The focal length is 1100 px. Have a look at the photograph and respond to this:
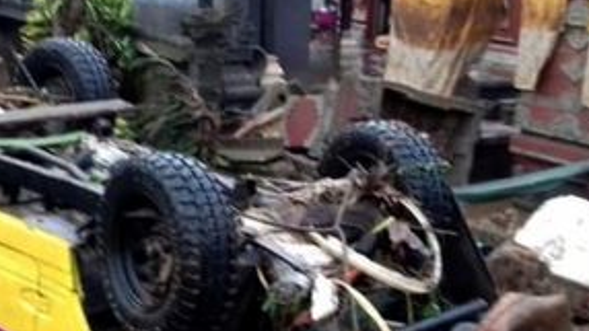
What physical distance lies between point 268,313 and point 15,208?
66.1 inches

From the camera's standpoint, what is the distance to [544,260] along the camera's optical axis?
21.0 feet

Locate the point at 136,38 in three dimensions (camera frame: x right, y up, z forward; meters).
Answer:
(-2.06, 1.68, 14.32)

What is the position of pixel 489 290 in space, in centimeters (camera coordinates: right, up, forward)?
(86, -56, 502)

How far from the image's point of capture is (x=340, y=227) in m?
4.66

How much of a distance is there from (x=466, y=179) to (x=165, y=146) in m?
2.80

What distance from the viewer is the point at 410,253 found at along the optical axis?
4.89 meters

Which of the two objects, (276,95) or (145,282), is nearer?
(145,282)

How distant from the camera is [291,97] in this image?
34.1 ft

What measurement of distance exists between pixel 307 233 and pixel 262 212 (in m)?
0.34

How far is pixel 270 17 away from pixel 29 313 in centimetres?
1104

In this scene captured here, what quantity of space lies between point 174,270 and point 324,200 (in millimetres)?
1200

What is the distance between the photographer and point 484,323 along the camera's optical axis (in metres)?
4.58

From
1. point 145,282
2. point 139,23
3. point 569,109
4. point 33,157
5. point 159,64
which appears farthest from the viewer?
point 139,23

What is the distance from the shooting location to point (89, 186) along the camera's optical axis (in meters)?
4.82

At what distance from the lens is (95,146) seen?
18.2 ft

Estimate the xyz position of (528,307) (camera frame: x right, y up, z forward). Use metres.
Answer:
(0.96, -0.59, 4.68)

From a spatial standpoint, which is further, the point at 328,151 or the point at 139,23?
the point at 139,23

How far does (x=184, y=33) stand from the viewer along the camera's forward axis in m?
13.3

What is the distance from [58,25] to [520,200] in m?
6.05

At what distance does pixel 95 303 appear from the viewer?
15.4 ft

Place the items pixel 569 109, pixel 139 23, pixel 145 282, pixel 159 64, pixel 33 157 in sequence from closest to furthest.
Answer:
pixel 145 282, pixel 33 157, pixel 569 109, pixel 159 64, pixel 139 23

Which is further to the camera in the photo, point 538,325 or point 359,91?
point 359,91
